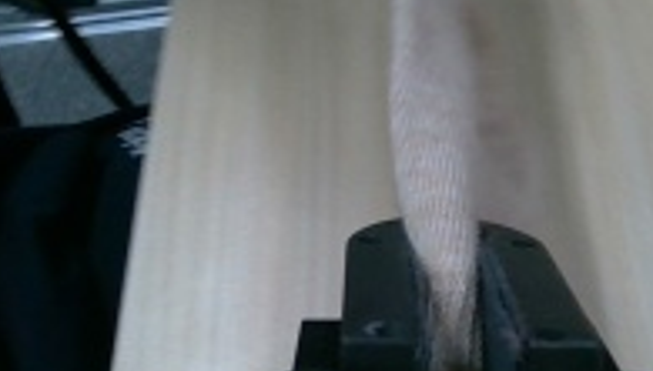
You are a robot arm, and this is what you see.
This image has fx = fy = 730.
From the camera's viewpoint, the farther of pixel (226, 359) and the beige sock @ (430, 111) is pixel (226, 359).
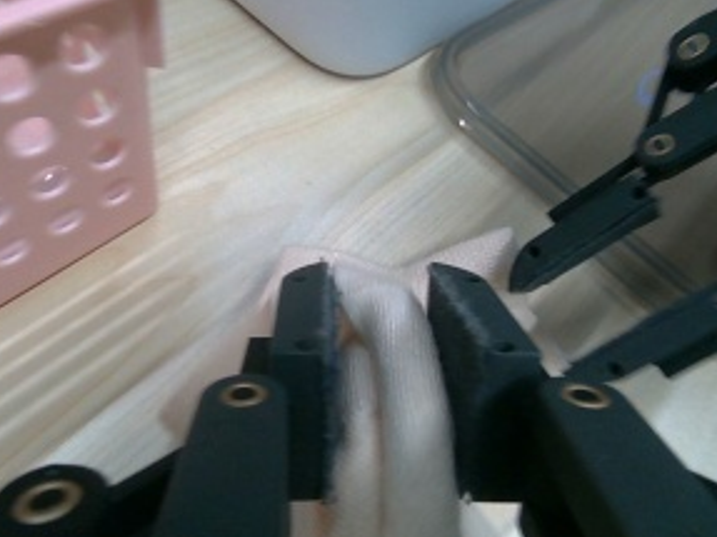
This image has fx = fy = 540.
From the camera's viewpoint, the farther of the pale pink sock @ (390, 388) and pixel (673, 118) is pixel (673, 118).
